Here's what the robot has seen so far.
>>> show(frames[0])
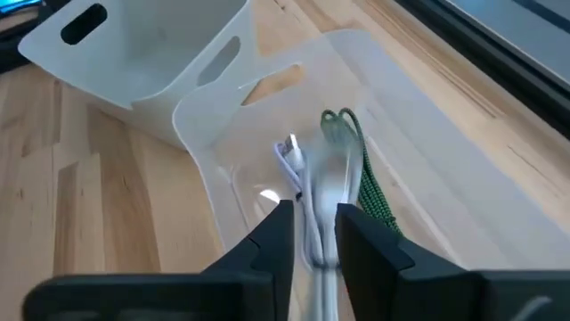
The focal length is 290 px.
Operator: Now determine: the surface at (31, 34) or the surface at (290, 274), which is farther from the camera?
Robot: The surface at (31, 34).
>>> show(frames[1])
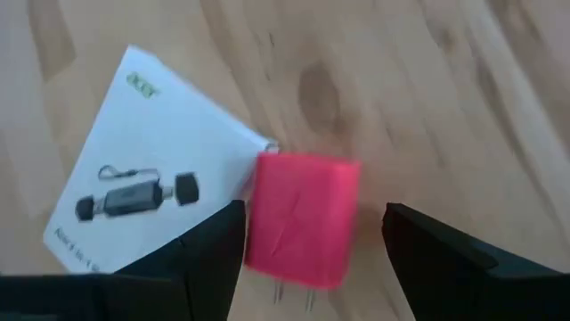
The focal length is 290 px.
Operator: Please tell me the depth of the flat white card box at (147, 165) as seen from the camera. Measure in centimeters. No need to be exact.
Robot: 13 cm.
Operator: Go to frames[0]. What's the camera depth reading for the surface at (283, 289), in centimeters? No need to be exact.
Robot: 7 cm.
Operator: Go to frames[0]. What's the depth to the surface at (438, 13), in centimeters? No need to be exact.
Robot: 30 cm.
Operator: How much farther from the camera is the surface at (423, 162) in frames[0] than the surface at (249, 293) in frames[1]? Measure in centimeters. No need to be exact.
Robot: 10 cm.
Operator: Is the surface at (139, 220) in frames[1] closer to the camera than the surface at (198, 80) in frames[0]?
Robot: Yes.
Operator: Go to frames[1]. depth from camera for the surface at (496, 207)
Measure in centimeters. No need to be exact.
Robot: 10 cm.
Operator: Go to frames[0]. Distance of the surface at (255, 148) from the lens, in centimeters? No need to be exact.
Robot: 26 cm.
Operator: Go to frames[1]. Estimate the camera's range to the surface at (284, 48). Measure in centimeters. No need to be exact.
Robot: 12 cm.
